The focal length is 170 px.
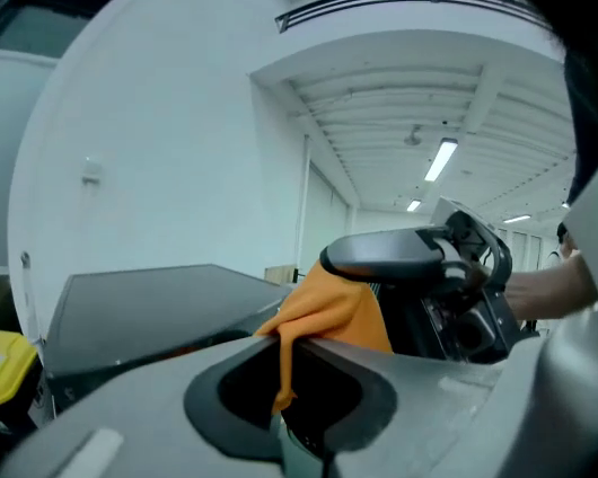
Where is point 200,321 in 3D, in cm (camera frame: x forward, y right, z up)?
(25.6, -17.7, -15.0)

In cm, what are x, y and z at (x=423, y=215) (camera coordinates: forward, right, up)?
(480.5, 393.8, 76.9)

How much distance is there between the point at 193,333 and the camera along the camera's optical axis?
21.8cm

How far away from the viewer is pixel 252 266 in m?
1.372

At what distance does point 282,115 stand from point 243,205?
1.106 m

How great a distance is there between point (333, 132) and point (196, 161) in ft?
6.671

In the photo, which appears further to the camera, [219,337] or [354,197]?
[354,197]

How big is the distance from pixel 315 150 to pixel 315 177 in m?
0.451

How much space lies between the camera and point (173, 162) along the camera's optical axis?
2.384 feet

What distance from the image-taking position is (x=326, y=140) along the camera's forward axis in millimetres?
2394

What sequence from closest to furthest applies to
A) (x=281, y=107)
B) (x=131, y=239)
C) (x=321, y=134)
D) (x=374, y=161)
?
(x=131, y=239), (x=281, y=107), (x=321, y=134), (x=374, y=161)

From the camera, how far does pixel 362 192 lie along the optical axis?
14.674 feet

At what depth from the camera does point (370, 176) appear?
3464 mm

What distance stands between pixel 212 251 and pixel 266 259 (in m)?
0.606

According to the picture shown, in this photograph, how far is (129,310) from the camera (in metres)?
0.220

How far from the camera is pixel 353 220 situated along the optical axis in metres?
5.233

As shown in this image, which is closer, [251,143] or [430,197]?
[251,143]

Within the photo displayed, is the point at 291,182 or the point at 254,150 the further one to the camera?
the point at 291,182

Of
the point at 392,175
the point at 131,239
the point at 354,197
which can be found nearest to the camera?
the point at 131,239

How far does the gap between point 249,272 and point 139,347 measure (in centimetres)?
122.8

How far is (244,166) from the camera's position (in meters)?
1.189

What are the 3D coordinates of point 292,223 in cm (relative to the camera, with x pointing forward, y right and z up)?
(193.8, -6.9, 17.5)

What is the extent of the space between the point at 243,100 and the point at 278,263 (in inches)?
58.45
